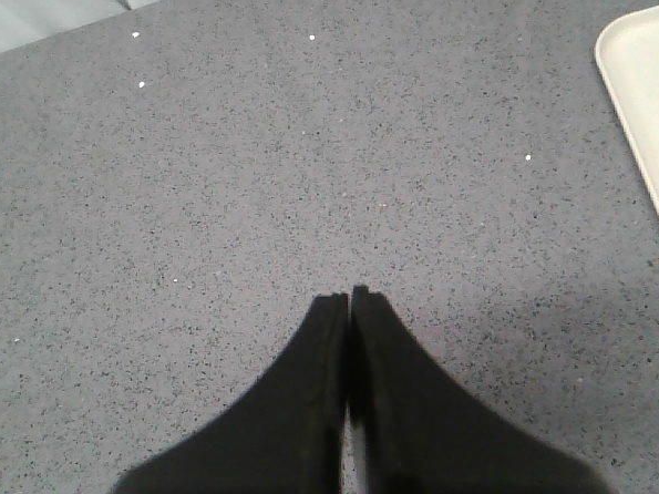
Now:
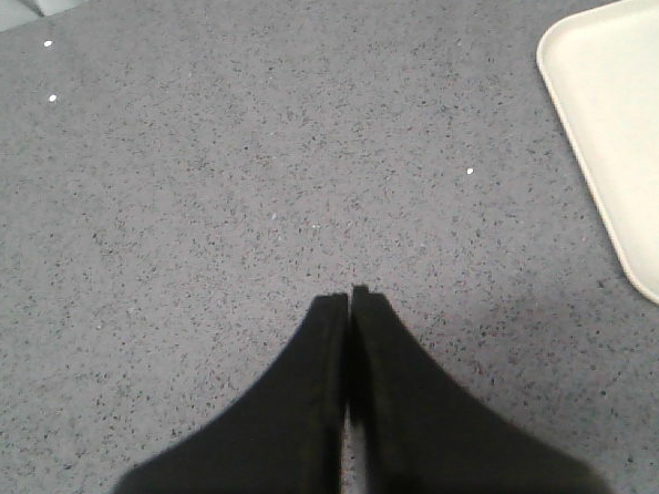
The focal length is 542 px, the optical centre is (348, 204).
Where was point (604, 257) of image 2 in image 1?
[654, 239]
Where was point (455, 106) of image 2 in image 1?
[515, 97]
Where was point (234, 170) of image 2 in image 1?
[307, 152]
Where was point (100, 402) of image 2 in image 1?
[191, 352]
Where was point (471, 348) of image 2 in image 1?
[526, 317]
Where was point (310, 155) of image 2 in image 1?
[377, 140]
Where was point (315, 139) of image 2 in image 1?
[381, 125]
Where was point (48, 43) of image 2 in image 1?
[135, 34]
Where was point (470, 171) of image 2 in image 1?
[528, 157]
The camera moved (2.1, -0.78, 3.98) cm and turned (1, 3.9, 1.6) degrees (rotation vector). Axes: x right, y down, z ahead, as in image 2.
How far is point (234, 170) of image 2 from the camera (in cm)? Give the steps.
In image 1: (307, 152)
Lens distortion: small
Corrected for the turn = (307, 152) rotated by (-1, -3.9, -1.6) degrees = (268, 163)
Parallax in x = 268 - 234 = 34 px
Pixels from centre = 268 - 348 = -80 px
Depth = (focal length * move right - pixels from centre * move ahead) / parallax = (542 * 2.1 - (-80) * 3.98) / 34 = (1138.2 - (-318.4)) / 34 = 1456.6 / 34 = 42.8 cm
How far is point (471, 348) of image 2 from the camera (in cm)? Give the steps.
In image 1: (526, 317)
Lens distortion: small
Corrected for the turn = (526, 317) rotated by (-1, -3.9, -1.6) degrees = (490, 320)
Parallax in y = 320 - 348 = -28 px
Pixels from centre = 320 - 204 = 116 px
Depth = (focal length * move down - pixels from centre * move ahead) / parallax = (542 * (-0.78) - 116 * 3.98) / (-28) = (-422.76 - 461.68) / (-28) = -884.44 / (-28) = 31.6 cm
